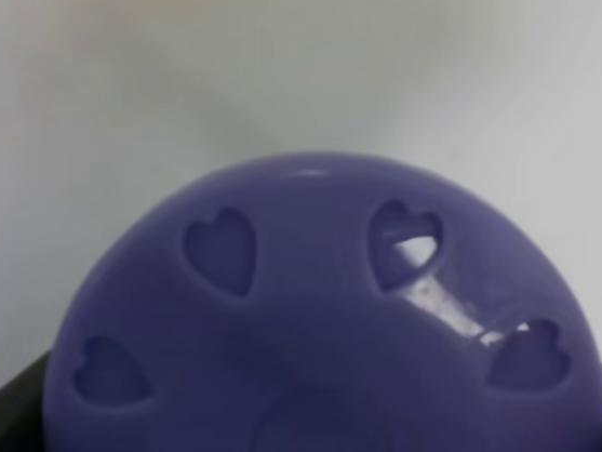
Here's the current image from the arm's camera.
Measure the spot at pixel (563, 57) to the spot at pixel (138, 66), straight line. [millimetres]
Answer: 129 millimeters
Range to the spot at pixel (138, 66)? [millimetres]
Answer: 198 millimeters
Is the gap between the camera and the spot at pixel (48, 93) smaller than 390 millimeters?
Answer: Yes
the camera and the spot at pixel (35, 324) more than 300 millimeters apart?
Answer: No
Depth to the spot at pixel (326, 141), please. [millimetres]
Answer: 201 millimeters
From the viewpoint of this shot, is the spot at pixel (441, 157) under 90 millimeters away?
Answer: No
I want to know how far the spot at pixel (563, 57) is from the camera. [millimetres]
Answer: 201 millimeters
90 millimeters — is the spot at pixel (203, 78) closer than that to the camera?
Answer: No
